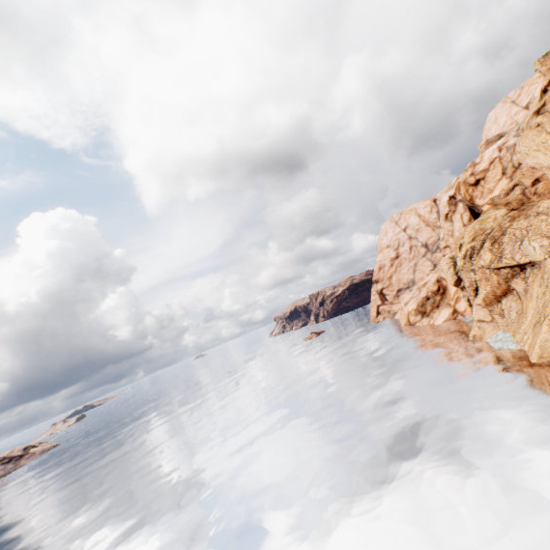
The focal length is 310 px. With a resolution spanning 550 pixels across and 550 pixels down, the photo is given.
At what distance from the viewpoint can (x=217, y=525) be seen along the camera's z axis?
25477 mm

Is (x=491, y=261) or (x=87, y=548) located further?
(x=491, y=261)

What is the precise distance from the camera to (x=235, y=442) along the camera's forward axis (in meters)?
42.3

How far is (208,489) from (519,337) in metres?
37.7

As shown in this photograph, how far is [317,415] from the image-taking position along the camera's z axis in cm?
3981

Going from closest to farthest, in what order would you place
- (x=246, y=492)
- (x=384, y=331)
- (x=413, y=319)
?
(x=246, y=492)
(x=413, y=319)
(x=384, y=331)

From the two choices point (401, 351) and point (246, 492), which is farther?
point (401, 351)

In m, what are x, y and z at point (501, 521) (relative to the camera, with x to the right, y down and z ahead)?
(11.38, 12.45, 16.20)

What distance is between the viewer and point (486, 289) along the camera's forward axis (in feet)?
139

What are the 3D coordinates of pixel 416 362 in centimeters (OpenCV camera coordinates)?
(1948, 1221, 4376)

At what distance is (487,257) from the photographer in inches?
1689

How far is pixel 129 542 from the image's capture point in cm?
2823

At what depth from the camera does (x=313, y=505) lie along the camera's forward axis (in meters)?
23.2

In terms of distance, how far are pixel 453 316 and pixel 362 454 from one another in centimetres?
4092

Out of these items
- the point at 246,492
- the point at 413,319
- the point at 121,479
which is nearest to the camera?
the point at 246,492

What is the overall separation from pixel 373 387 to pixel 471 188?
1767 inches

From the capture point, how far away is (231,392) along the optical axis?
250 ft

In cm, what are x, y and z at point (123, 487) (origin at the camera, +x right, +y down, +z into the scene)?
(-2116, 2956, 4282)

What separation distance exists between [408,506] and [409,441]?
722cm

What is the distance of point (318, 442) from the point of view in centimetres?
3255

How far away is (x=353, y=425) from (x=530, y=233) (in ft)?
104

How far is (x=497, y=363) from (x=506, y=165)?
39.1 m

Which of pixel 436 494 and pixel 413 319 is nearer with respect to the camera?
pixel 436 494
